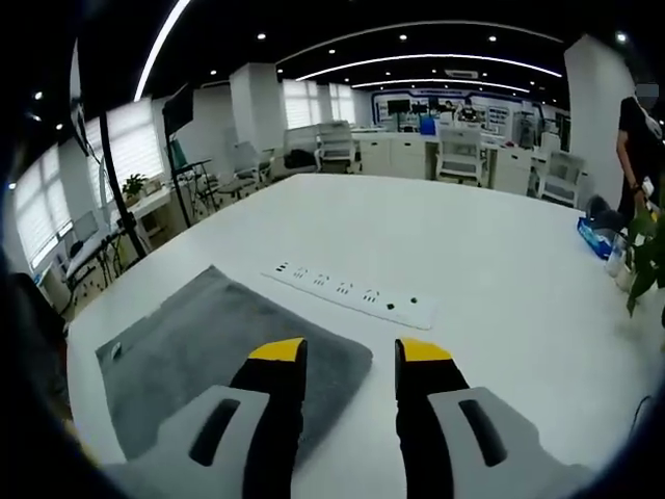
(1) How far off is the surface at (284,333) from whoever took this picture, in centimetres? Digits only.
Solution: 24.8
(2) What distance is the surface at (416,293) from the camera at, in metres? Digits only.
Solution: 0.290
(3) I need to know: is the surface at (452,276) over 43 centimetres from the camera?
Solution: no
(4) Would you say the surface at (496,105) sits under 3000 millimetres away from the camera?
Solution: no
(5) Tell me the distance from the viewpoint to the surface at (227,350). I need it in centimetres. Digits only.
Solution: 22.9
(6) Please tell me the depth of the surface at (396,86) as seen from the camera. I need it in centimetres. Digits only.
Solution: 528.6
